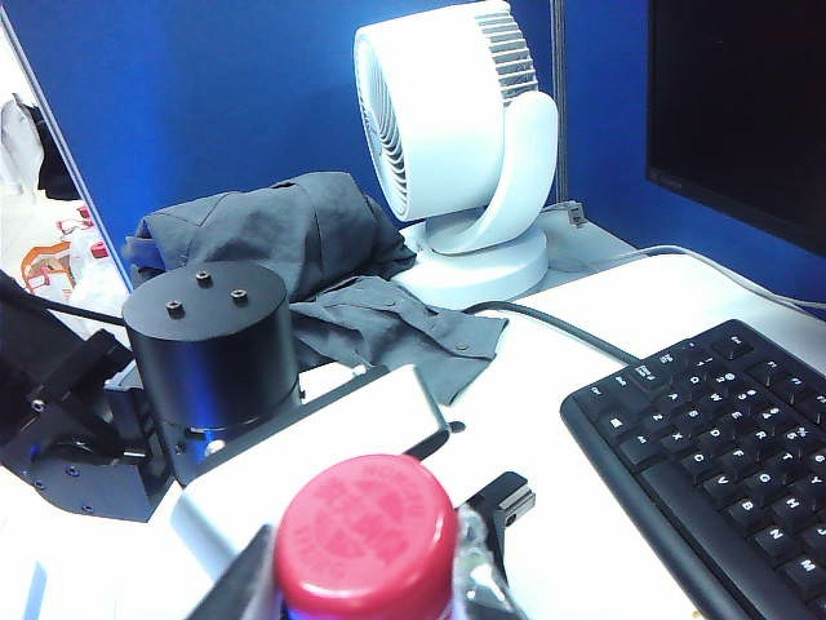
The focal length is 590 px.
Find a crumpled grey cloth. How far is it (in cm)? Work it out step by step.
Position in the image: (298, 247)
Endpoints: (187, 202), (491, 353)
Apparent size = sqrt((491 - 187)^2 + (353 - 202)^2) = 339 px
Physical size: about 29.1 cm
Depth = focal length * physical size / apparent size = 590 * 29.1 / 339 = 50.6 cm
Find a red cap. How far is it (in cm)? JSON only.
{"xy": [368, 530], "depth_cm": 9.0}
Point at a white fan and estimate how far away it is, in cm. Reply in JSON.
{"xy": [452, 144], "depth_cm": 50.7}
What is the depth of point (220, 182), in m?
0.637
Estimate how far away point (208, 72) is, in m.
0.584
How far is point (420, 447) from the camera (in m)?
0.159
